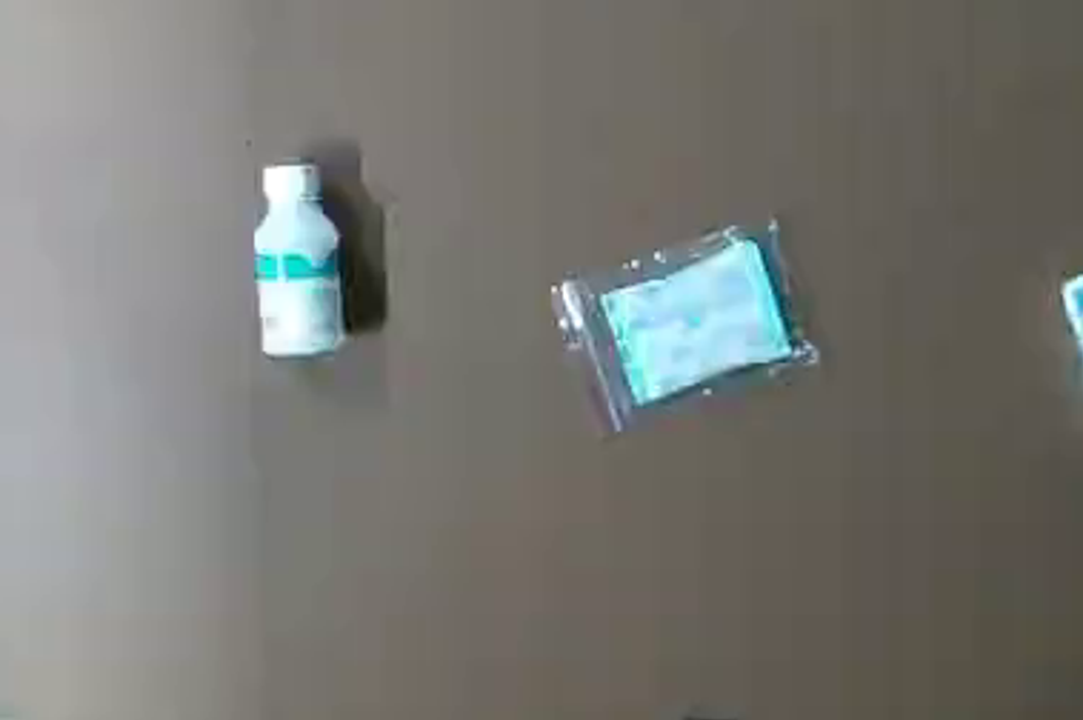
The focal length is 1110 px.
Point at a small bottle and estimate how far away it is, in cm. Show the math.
Position in the image: (295, 238)
Edge pixels: (292, 163), (303, 354)
Size in the image = √((303 − 292)² + (354 − 163)²) = 191 px
Real size ≈ 10.0 cm
Depth = focal length × real size / size in the image = 1110 × 10.0 / 191 = 58.1 cm
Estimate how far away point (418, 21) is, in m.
0.60
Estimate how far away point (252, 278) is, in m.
0.62
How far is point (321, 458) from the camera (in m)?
0.64
